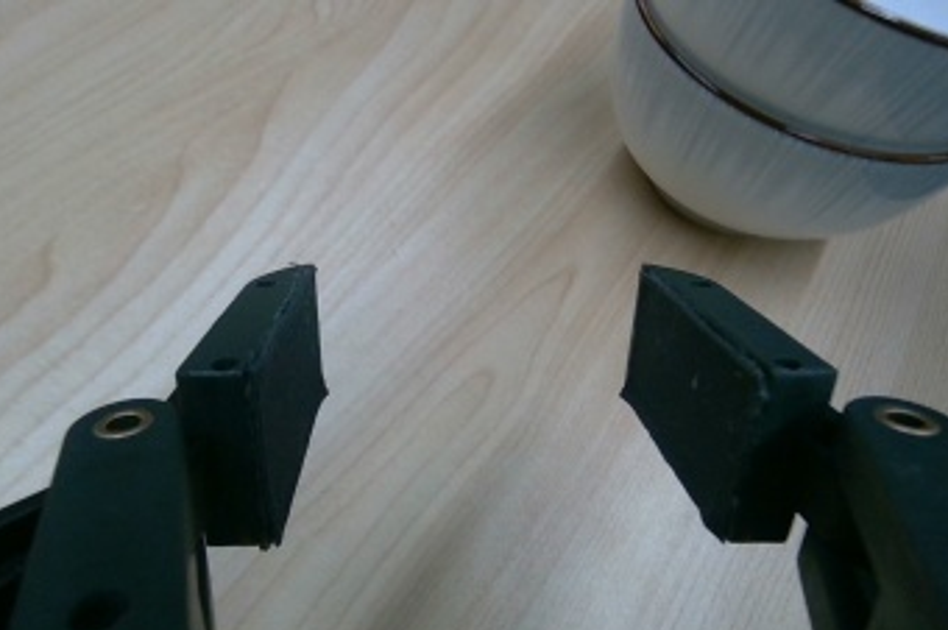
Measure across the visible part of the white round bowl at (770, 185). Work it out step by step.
Physical size ≈ 9.0 cm
Edge pixels: (615, 87), (910, 206)
Size in the image = √((910 − 615)² + (206 − 87)²) = 318 px
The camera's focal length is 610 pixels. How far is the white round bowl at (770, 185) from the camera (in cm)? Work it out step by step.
Depth = focal length × physical size ÷ size in the image = 610 × 9.0 ÷ 318 = 17.3 cm
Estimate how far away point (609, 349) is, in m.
0.188
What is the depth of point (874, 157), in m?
0.151
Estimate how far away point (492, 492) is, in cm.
16.1
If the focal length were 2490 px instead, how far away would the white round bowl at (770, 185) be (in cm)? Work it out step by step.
Depth = focal length × physical size ÷ size in the image = 2490 × 9.0 ÷ 318 = 70.5 cm
